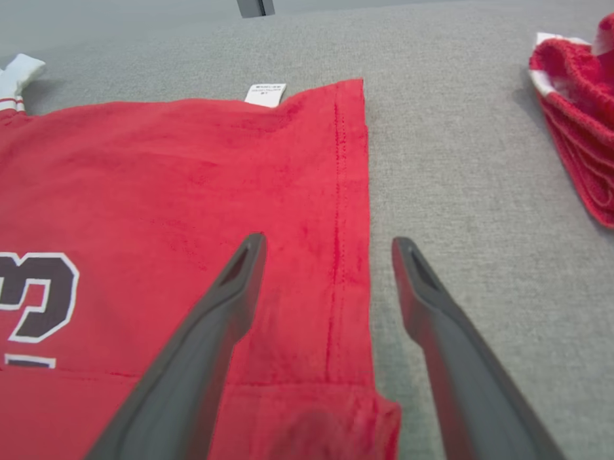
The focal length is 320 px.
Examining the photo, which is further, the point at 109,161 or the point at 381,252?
the point at 109,161

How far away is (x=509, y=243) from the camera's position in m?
0.14

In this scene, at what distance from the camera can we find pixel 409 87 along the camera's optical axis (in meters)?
0.21

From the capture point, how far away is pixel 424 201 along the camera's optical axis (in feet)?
0.53

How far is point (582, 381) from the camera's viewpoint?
0.11 meters

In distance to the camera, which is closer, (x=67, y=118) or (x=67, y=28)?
(x=67, y=118)

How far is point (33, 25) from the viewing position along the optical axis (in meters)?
0.63

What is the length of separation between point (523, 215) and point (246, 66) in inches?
8.80

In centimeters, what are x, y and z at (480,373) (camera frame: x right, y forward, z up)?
(3.4, 6.1, -2.9)

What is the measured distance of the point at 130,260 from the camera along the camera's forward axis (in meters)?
0.17

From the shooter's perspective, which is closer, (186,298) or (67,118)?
(186,298)

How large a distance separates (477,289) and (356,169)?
3.38 inches

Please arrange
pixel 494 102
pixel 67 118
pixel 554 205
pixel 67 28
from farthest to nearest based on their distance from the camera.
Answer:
pixel 67 28
pixel 67 118
pixel 494 102
pixel 554 205

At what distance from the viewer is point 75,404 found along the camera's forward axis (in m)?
0.13

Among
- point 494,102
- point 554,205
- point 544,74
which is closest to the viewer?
point 554,205

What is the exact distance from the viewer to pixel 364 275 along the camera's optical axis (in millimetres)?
146

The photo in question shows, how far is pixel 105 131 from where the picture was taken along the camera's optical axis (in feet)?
0.71

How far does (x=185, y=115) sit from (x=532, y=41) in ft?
0.86

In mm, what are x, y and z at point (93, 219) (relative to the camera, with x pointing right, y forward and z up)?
(-115, 180, 6)

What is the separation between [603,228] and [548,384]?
80 millimetres

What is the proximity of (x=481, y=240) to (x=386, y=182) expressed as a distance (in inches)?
2.21

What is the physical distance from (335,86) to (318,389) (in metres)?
0.17

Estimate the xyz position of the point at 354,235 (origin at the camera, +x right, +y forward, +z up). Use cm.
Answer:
(2.4, 15.7, -0.2)
